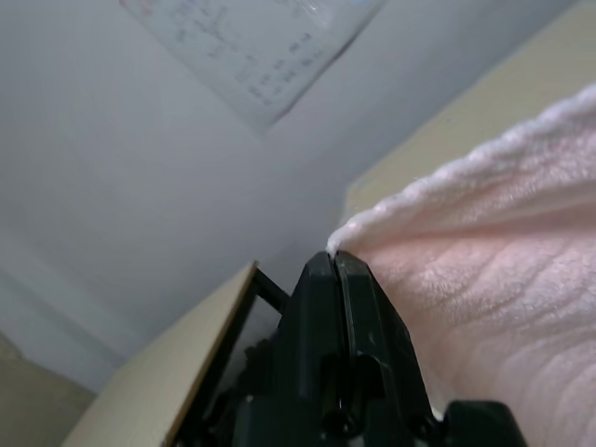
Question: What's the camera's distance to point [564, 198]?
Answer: 0.158 meters

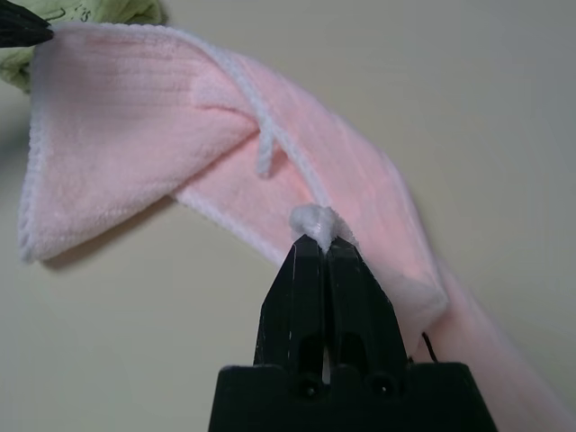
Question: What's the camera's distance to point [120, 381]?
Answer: 0.189 meters

